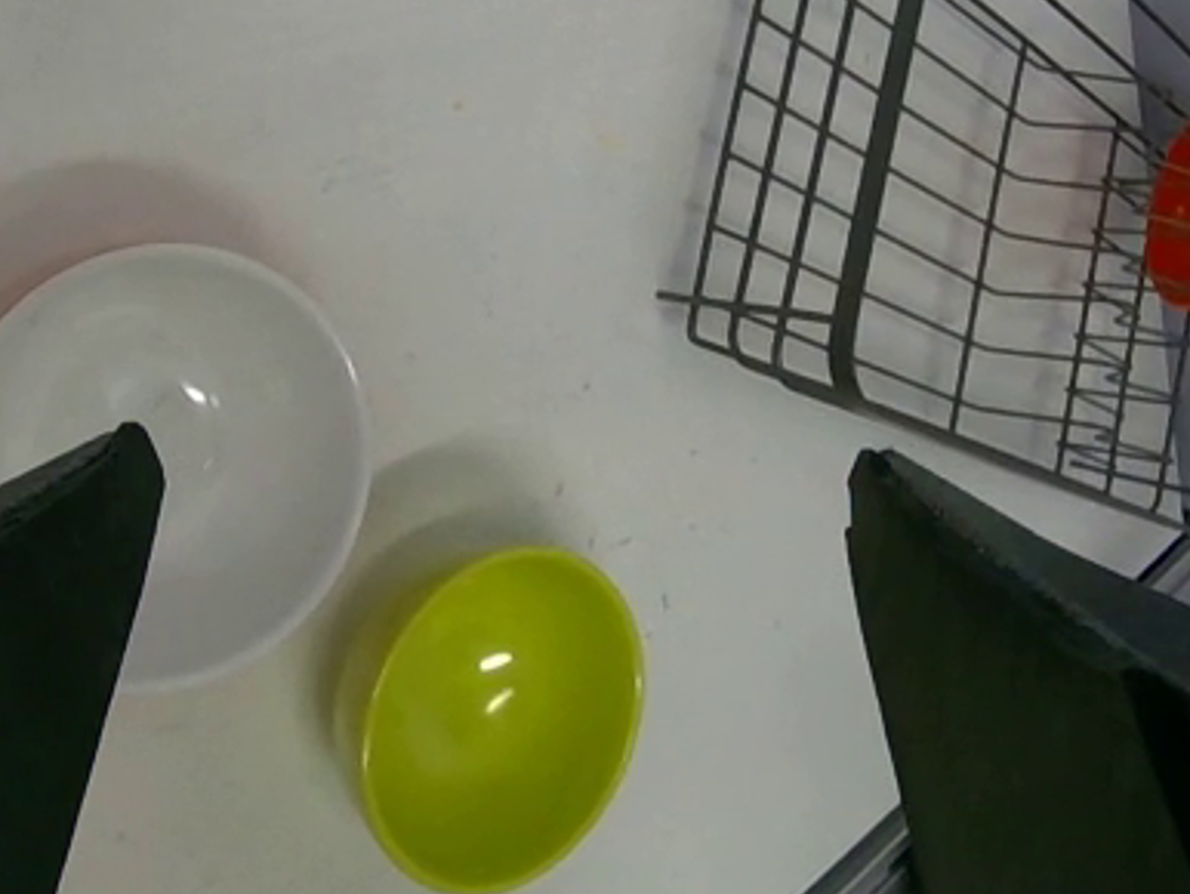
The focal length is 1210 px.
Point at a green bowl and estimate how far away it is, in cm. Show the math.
Location: (500, 716)
Endpoints: (500, 553), (500, 889)
Apparent size = 889 − 553 = 336 px
Physical size ≈ 10.8 cm
Depth = focal length × physical size / apparent size = 1210 × 10.8 / 336 = 38.9 cm
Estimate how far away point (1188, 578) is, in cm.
82.1
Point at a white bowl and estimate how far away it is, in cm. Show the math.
Location: (186, 340)
Endpoints: (17, 306), (326, 594)
Apparent size = √((326 − 17)² + (594 − 306)²) = 422 px
Physical size ≈ 11.7 cm
Depth = focal length × physical size / apparent size = 1210 × 11.7 / 422 = 33.5 cm
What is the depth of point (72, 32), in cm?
34.3
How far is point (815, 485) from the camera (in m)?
0.560
